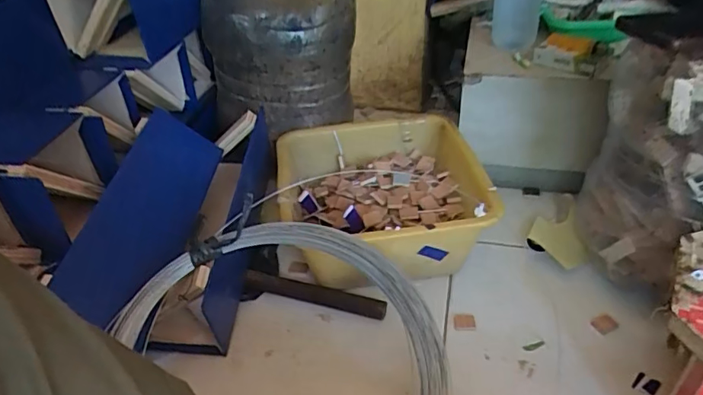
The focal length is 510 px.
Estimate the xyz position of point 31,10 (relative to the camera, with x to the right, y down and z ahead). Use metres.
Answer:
(-0.433, -0.253, 0.686)

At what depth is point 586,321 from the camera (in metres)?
0.635

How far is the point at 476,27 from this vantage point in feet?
3.007

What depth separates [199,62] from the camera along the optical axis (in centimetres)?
87.5

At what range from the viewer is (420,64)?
3.394 ft

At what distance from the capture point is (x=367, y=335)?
2.093ft

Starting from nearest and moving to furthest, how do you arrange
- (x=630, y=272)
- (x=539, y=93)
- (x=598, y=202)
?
(x=630, y=272) < (x=598, y=202) < (x=539, y=93)

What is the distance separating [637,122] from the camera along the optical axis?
1.846 ft

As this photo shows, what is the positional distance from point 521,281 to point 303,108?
15.72 inches

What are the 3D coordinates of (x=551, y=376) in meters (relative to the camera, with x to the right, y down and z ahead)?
(0.225, 0.202, 0.577)

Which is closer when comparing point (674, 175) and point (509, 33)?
point (674, 175)

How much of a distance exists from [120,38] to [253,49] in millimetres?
202

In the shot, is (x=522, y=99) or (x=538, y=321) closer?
(x=538, y=321)

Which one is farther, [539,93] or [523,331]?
[539,93]

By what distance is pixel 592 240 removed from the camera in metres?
0.659

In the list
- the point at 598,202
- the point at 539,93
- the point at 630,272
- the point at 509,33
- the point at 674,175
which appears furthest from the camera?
the point at 509,33

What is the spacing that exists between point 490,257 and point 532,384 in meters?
0.199

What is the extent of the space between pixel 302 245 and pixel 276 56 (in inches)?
11.12

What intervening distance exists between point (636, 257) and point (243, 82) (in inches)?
22.51

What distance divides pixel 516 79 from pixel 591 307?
0.332 metres

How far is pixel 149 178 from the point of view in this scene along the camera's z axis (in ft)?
2.186

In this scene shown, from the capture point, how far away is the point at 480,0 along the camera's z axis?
0.952 meters

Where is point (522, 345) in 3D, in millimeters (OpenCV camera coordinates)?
(202, 177, 608)
